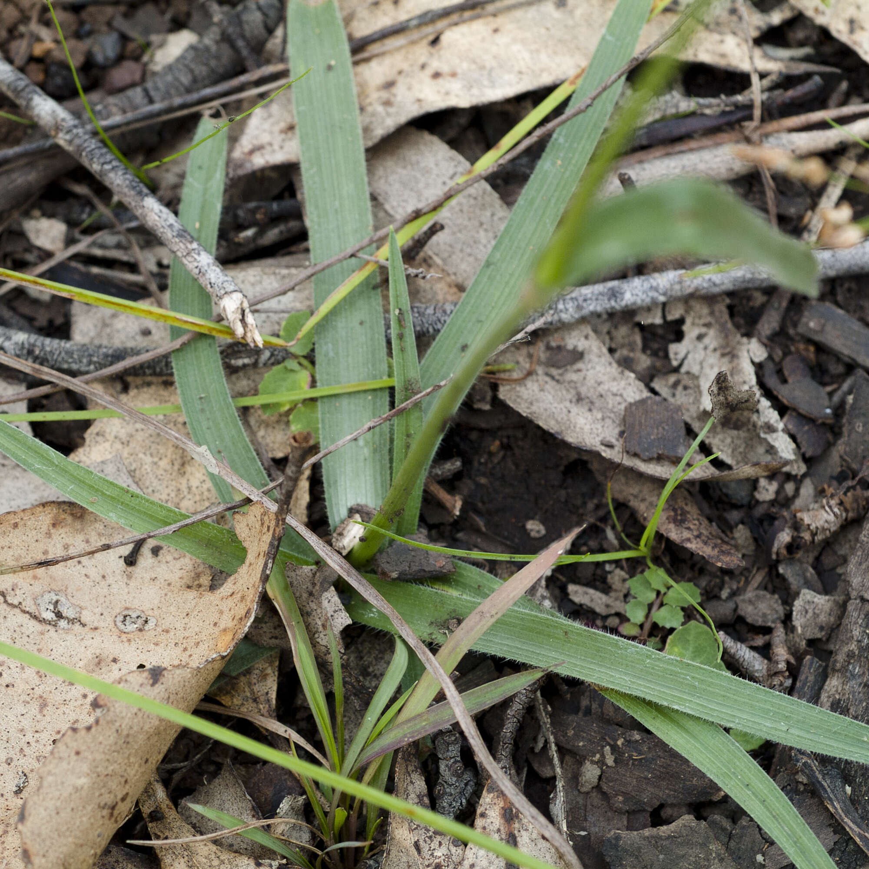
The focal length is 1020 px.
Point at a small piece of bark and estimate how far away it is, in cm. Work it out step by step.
Pixel: (655, 429)
Edges: (629, 404), (681, 456)
Span in the image = √((681 − 629)² + (456 − 404)²) = 74 px
True span ≈ 1.5 cm
Distance from the camera = focal length × true span ÷ span in the image = 1020 × 1.5 ÷ 74 = 20.7 cm
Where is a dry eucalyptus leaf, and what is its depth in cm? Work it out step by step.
Pixel: (672, 513)
Edges: (591, 458), (742, 565)
Span in the image = √((742 − 591)² + (565 − 458)²) = 185 px
True span ≈ 3.7 cm
Distance from the camera = focal length × true span ÷ span in the image = 1020 × 3.7 ÷ 185 = 20.4 cm
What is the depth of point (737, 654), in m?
0.20
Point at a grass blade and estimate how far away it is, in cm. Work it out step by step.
Pixel: (197, 302)
Edges: (200, 122), (223, 500)
Span in the image = √((223 − 200)² + (500 − 122)²) = 379 px
True span ≈ 7.6 cm
Distance from the camera = focal length × true span ÷ span in the image = 1020 × 7.6 ÷ 379 = 20.5 cm
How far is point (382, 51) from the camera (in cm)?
23.8
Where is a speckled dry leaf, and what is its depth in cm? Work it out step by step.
Pixel: (702, 369)
Edges: (678, 301), (789, 472)
Span in the image = √((789 − 678)² + (472 − 301)²) = 204 px
True span ≈ 4.4 cm
Distance from the camera = focal length × true span ÷ span in the image = 1020 × 4.4 ÷ 204 = 22.0 cm
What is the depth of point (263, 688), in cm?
18.9
